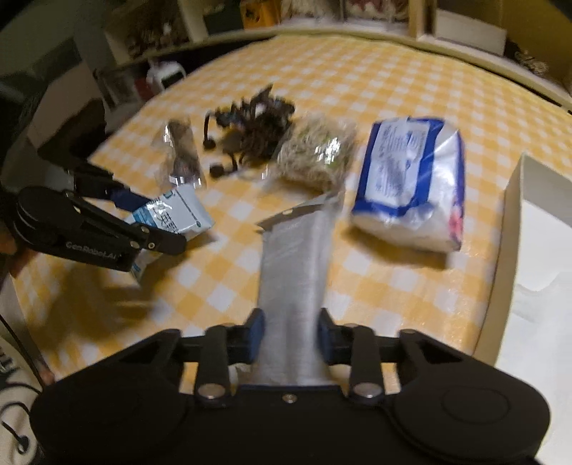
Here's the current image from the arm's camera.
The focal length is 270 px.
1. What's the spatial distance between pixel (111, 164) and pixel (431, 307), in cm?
roughly 43.9 cm
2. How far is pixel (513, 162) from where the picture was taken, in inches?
roughly 8.7 in
